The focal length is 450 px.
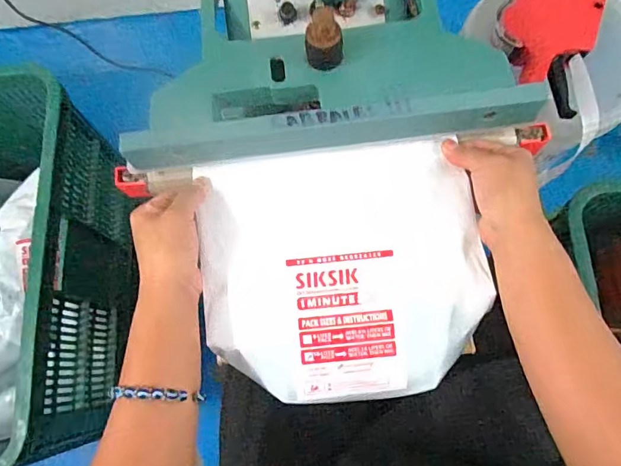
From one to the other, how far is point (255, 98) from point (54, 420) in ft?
1.53

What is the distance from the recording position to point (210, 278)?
15.50 inches

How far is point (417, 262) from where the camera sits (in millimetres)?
391

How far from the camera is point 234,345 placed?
378mm

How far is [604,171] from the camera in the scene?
1.32 m

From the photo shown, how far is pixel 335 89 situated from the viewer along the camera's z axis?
1.251ft

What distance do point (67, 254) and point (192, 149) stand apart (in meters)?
0.34

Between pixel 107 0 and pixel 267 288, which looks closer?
pixel 267 288

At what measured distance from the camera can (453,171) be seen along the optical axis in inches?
16.12

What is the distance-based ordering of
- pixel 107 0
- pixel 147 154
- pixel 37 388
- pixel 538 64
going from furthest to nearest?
pixel 107 0, pixel 538 64, pixel 37 388, pixel 147 154

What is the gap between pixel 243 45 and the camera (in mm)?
399

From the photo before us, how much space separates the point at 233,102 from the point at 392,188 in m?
0.16

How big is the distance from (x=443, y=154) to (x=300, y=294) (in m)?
0.18

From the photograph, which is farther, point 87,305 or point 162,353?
point 87,305

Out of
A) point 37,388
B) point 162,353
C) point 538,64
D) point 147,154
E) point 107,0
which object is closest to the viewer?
point 162,353

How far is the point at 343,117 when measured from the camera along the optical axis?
0.37m

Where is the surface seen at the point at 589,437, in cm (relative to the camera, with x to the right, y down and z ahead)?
(19.9, 14.6, 31.8)

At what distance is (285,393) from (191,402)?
83 mm

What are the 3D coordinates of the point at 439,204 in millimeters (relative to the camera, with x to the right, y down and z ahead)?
(116, -25, 402)

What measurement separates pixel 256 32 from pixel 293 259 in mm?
224

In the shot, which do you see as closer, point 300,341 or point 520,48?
point 300,341

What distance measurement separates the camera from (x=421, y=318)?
38.4 centimetres

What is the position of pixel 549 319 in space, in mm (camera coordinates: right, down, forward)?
(181, 66, 339)
